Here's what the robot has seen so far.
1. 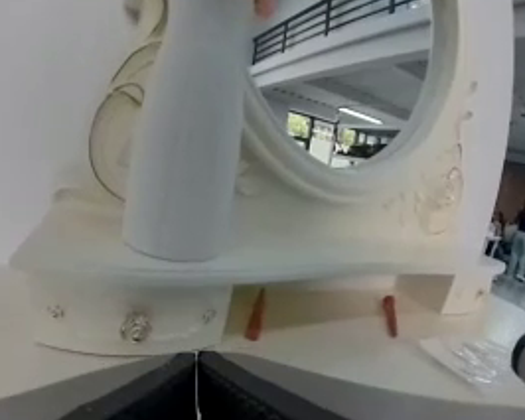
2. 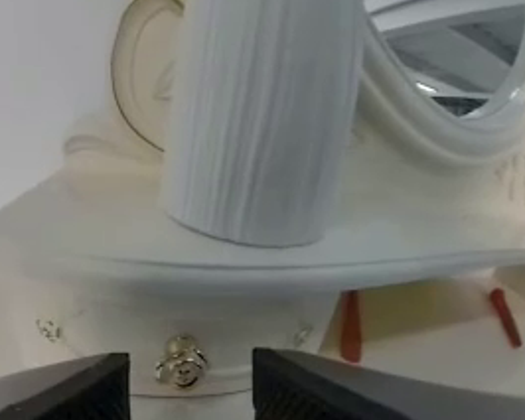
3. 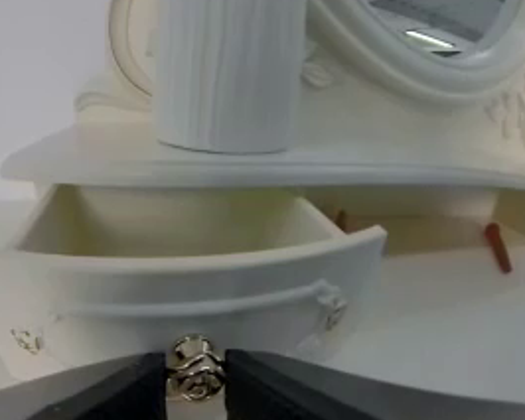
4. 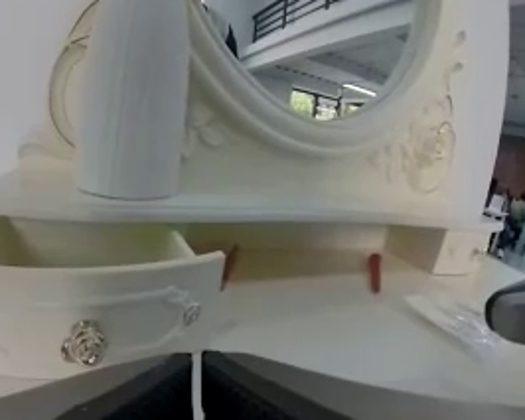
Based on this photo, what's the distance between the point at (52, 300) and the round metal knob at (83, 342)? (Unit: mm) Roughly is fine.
32
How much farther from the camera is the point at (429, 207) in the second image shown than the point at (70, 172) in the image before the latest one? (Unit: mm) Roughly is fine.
188
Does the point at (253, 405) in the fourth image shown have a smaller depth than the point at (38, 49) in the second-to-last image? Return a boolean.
true
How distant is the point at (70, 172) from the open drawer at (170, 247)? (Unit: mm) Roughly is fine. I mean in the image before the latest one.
71
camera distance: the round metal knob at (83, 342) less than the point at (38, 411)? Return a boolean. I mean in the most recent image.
false
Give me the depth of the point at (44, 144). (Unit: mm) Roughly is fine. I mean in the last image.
259
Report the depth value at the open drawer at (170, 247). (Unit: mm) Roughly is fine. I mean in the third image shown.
167
